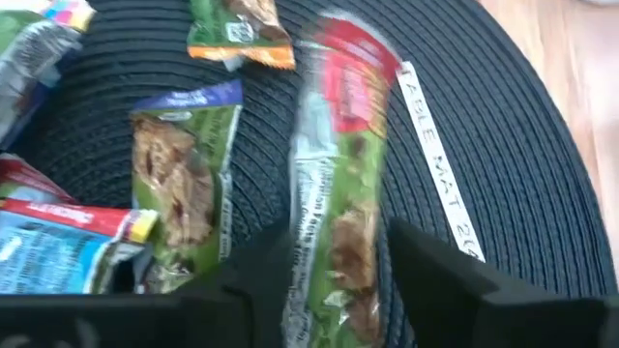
Quick check: how far is the white strip located at (437, 159) from the spot at (435, 28)? -> 6.7 cm
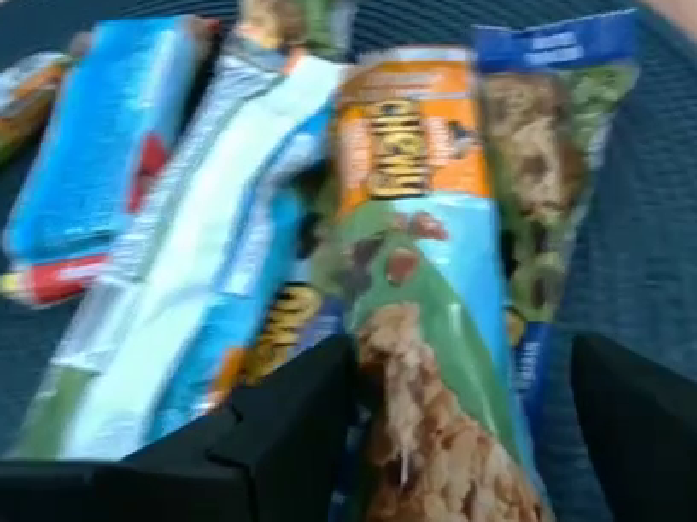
Quick check: how far is the spot at (231, 214) from the granola bars located at (427, 294)? -> 5.3 cm
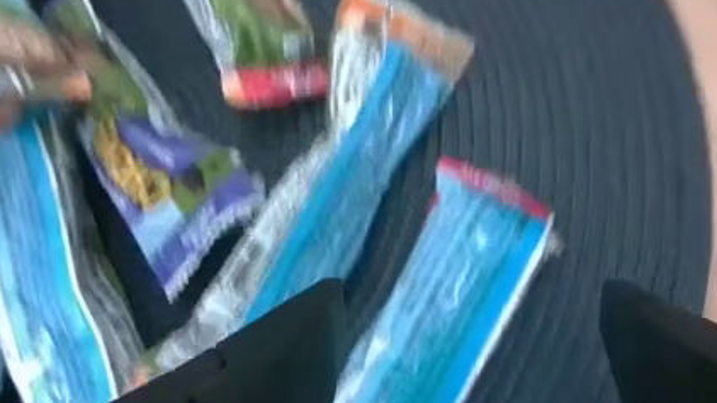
Quick check: how far is the spot at (587, 7) from the blue bar located at (430, 320)? -> 11.6 cm
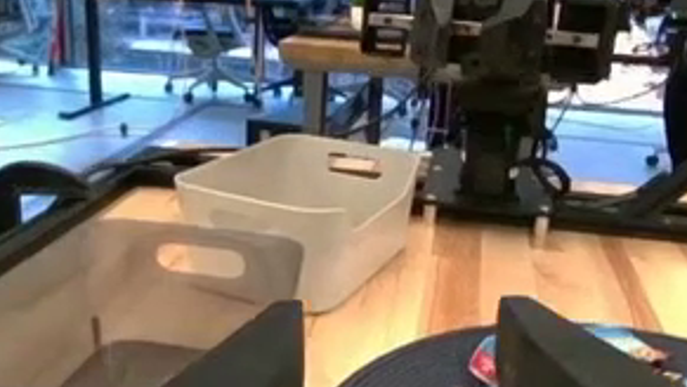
Quick check: how far is the spot at (241, 364) from the spot at (43, 88)? -> 522.0 cm
